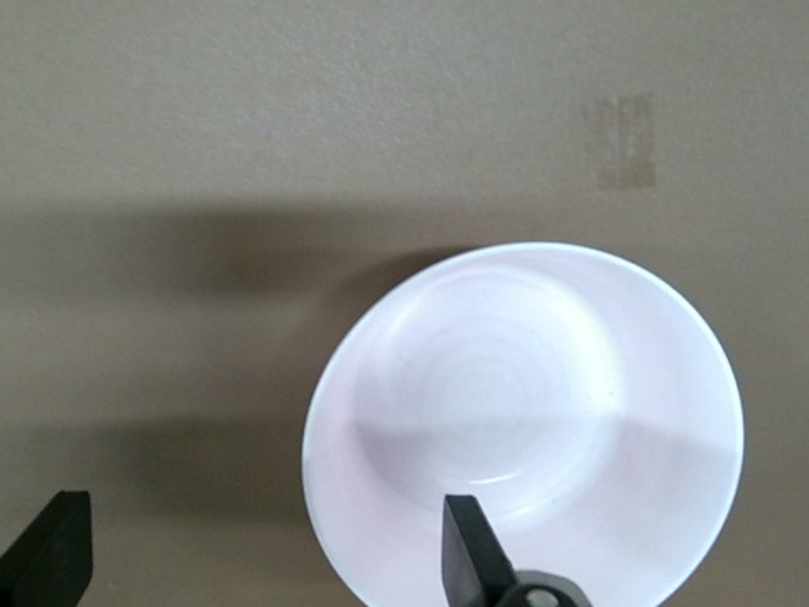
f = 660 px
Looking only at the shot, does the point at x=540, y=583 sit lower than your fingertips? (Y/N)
Y
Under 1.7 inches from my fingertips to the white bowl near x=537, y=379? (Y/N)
N
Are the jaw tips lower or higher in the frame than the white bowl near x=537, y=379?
lower
